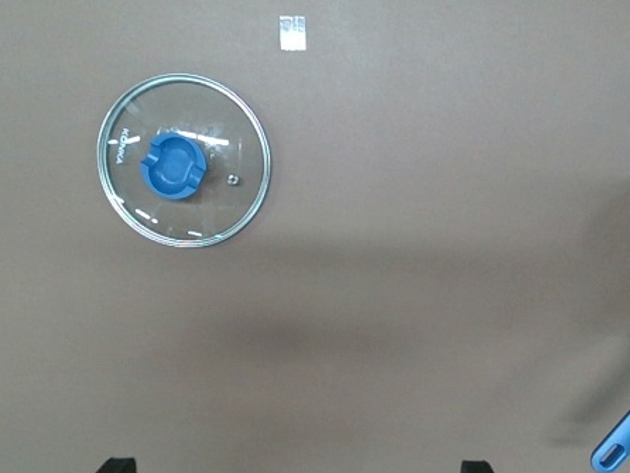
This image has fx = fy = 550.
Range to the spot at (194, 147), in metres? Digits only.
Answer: 0.511
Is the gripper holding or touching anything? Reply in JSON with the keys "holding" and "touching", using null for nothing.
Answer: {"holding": null, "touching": null}
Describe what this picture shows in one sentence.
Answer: A clear glass lid with a blue knob lies on a plain greyish-brown surface, with a small shiny white tag near the top and part of a blue handle in the bottom right corner.
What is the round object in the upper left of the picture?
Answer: a glass pot lid
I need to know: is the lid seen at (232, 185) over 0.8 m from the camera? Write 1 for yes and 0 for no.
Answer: 0
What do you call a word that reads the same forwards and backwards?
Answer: A word that reads the same forwards and backwards is called a palindrome.
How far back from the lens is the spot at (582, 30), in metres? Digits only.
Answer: 0.527
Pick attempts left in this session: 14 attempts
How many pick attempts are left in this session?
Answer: There are 14 pick attempts left in this session.
